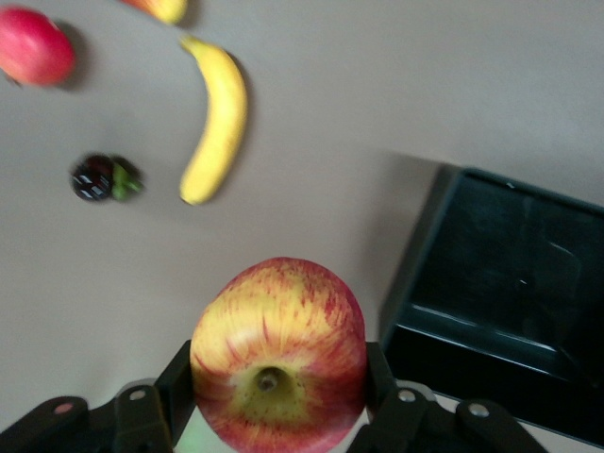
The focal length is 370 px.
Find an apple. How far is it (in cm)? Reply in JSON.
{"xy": [279, 354], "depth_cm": 12.4}
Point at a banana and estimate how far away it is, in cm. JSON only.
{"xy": [212, 158], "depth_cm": 42.0}
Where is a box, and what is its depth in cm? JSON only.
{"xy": [492, 315], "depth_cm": 47.2}
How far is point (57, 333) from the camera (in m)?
0.586
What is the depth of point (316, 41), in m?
0.401
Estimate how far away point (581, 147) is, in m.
0.395
